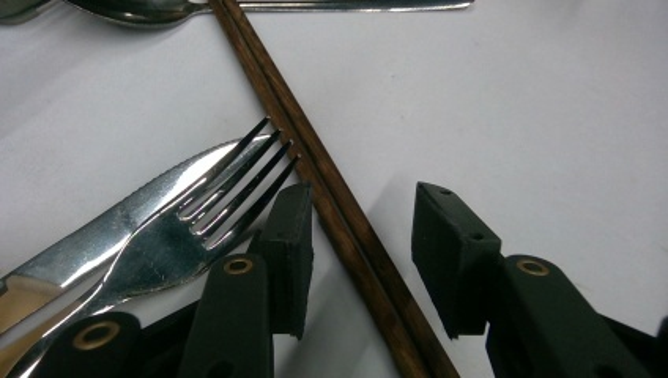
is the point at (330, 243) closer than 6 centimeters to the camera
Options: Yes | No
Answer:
No
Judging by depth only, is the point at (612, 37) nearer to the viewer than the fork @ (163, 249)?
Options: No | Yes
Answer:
No
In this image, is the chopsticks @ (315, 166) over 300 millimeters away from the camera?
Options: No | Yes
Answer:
No
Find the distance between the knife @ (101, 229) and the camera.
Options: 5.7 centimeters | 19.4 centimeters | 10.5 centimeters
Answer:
10.5 centimeters
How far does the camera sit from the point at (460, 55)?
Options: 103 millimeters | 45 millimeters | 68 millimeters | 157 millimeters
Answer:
157 millimeters
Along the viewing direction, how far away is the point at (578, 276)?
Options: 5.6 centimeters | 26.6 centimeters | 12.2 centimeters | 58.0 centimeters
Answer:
12.2 centimeters
